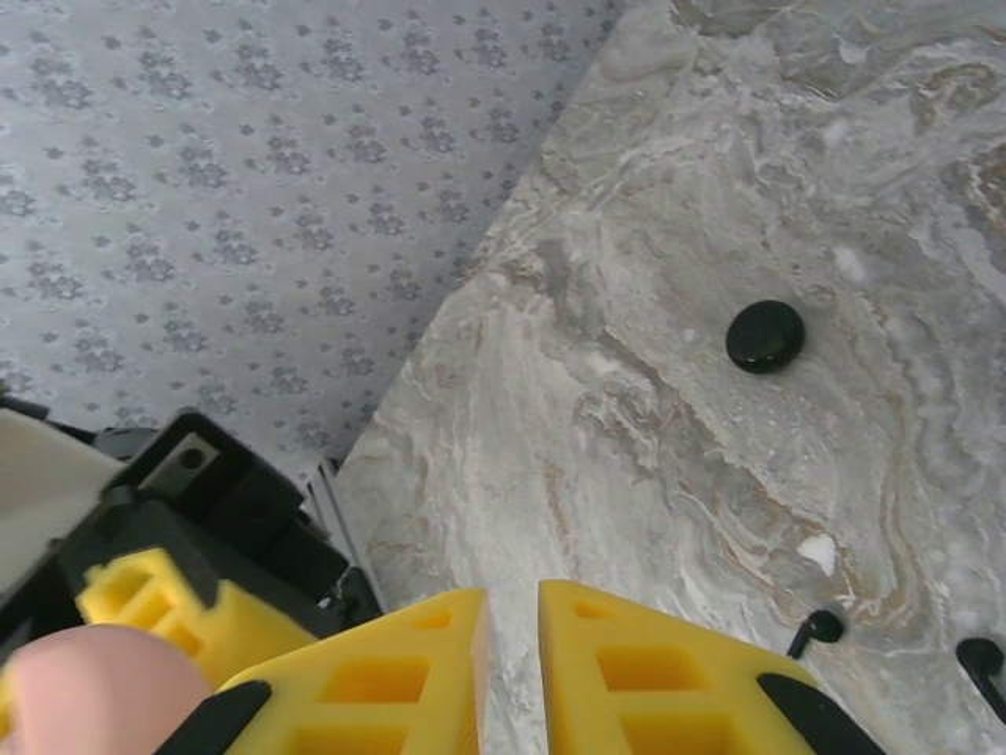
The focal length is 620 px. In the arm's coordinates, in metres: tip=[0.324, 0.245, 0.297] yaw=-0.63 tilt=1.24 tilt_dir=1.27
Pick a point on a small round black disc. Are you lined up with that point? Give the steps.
Small round black disc: at (766, 334)
Where the gripper would land if lowered vertically: (975, 751)
Gap right in the image ≈ -0.018 m
Gap up in the image ≈ 0.223 m
Image right, in the arm's axes = (cos(yaw), sin(yaw)) = (cos(-0.63), sin(-0.63)) = (0.808, -0.589)
Image up, in the arm's axes = (-sin(yaw), cos(yaw)) = (0.589, 0.808)
Move = gap right × image right + gap up × image up = -0.018 × (0.808, -0.589) + 0.223 × (0.589, 0.808) = (0.117, 0.191) m
New position = tip + move = (0.324, 0.245) + (0.117, 0.191) = (0.441, 0.436) m
Length of the move = √(0.117² + 0.191²) = 0.224 m
Lined up (within 0.02 m)? 0.224 ≥ 0.02, so no
